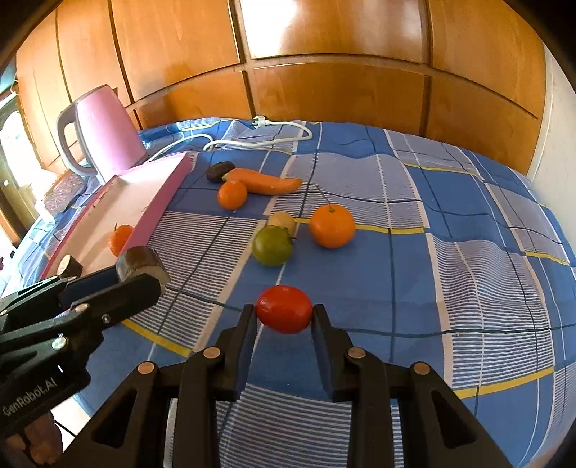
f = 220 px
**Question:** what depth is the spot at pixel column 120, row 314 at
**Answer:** 8.3 cm

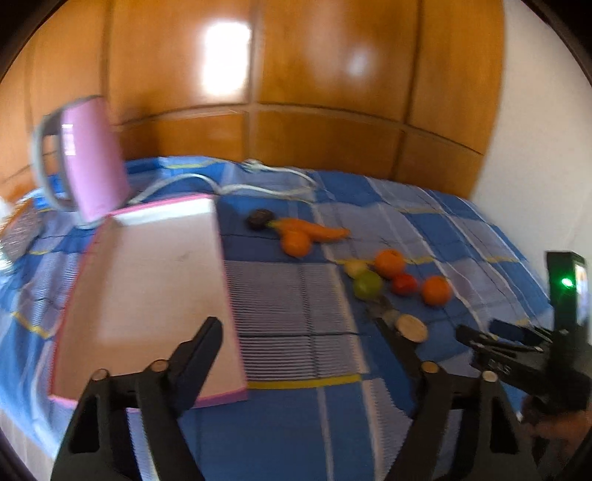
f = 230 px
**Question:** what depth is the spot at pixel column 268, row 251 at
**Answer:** 29.6 cm

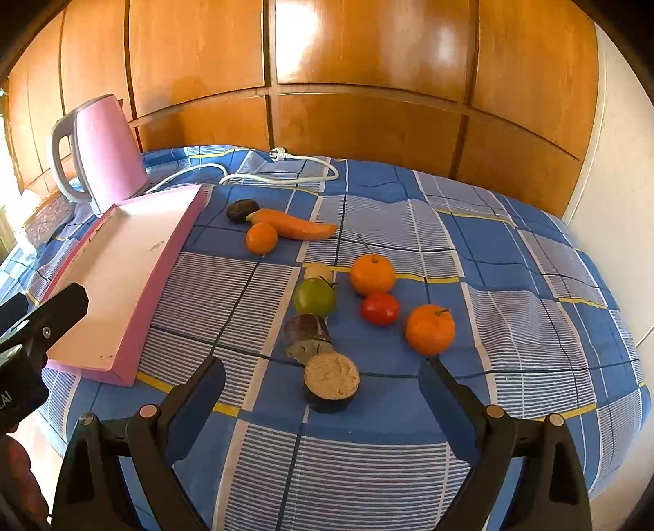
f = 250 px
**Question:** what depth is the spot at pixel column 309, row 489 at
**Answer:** 11.2 cm

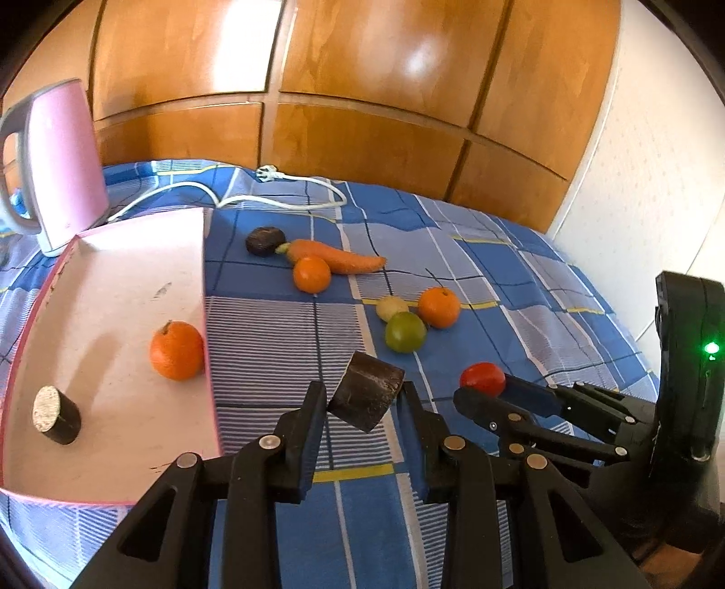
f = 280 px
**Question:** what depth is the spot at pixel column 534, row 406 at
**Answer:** 15.0 cm

